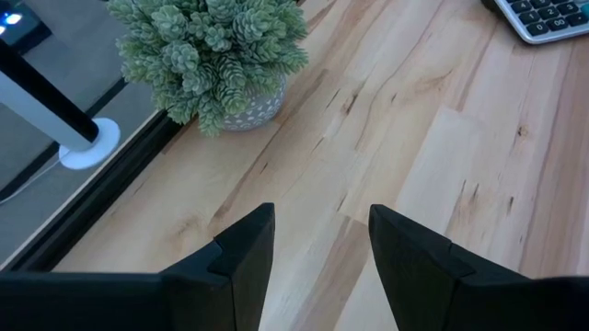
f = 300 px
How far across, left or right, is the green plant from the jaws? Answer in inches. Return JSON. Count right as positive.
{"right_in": -3}
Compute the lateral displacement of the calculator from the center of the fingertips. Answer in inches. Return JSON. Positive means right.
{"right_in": 10}
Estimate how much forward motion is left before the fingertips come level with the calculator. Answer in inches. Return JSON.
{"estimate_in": 10}
